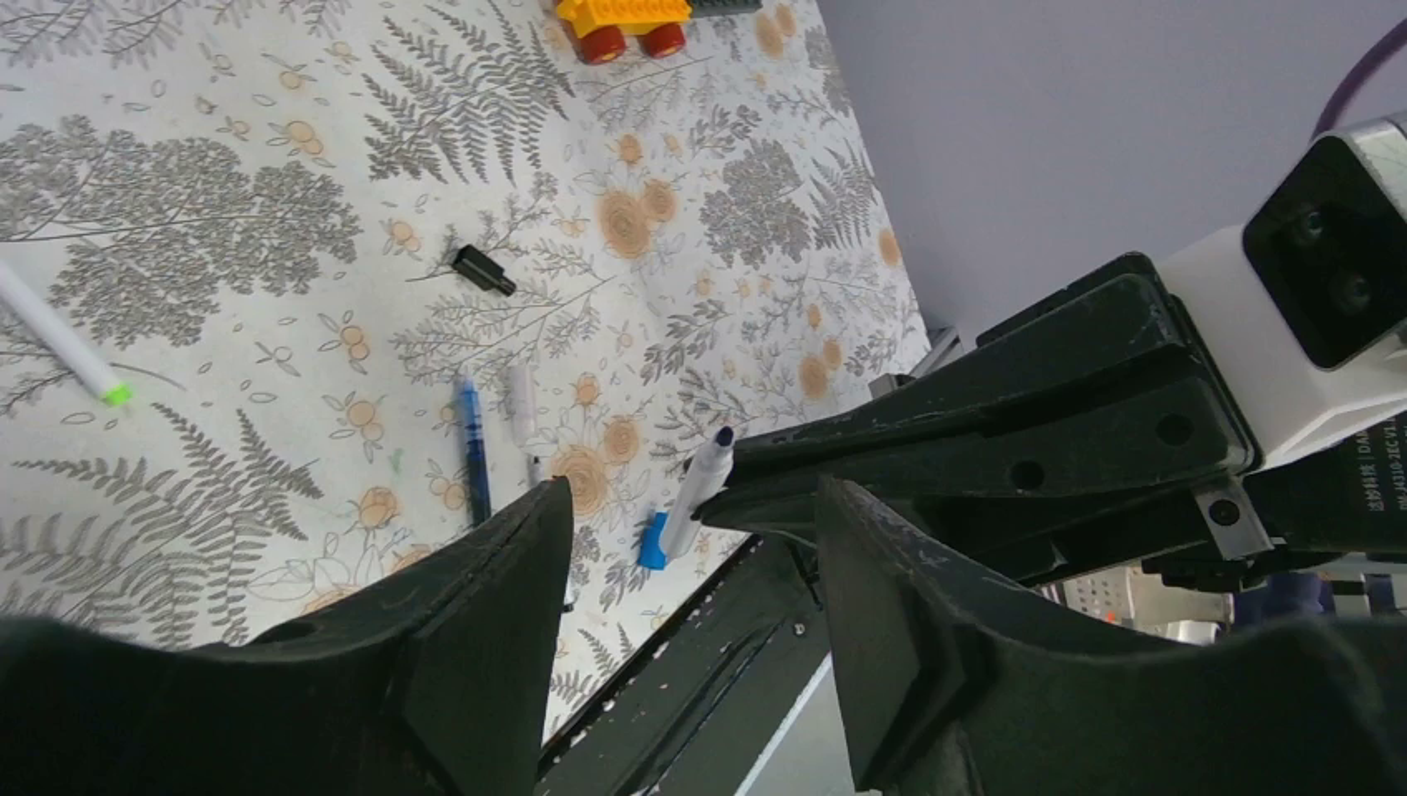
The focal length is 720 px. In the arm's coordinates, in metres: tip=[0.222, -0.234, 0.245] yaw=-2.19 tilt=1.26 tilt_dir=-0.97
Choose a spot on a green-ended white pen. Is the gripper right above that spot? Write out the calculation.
Green-ended white pen: at (60, 330)
Where the gripper would land: (305, 535)
Offset right in the image ≈ -0.091 m
Offset up in the image ≈ 0.068 m
Image right, in the arm's axes = (cos(yaw), sin(yaw)) = (cos(-2.19), sin(-2.19)) = (-0.580, -0.814)
Image up, in the arm's axes = (-sin(yaw), cos(yaw)) = (0.814, -0.580)
Move = offset right * image right + offset up * image up = -0.091 * (-0.580, -0.814) + 0.068 * (0.814, -0.580) = (0.108, 0.035) m
Goal = tip + move = (0.222, -0.234) + (0.108, 0.035) = (0.330, -0.199) m
Length of the move = sqrt(0.108^2 + 0.035^2) = 0.114 m
Lined up (within 0.02 m)? 0.114 >= 0.02, so no
